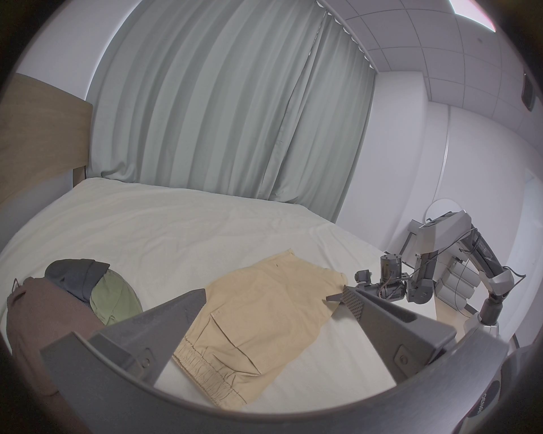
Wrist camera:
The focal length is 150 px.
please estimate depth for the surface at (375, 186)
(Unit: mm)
~1776 mm
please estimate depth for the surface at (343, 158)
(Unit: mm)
~1789 mm
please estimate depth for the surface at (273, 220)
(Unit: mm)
~881 mm
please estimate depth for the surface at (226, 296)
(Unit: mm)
~239 mm
